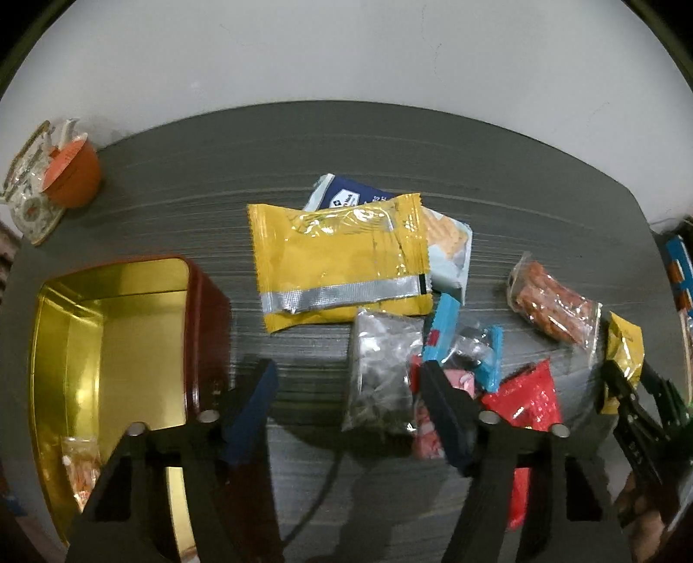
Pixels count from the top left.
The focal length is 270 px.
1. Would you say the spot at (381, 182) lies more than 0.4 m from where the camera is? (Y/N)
N
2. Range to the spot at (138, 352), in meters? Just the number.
0.138
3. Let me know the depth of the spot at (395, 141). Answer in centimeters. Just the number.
22.7
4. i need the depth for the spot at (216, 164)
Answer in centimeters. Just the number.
20.6
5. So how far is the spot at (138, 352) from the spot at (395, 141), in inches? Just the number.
11.1
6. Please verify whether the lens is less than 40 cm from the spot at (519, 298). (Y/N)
Y
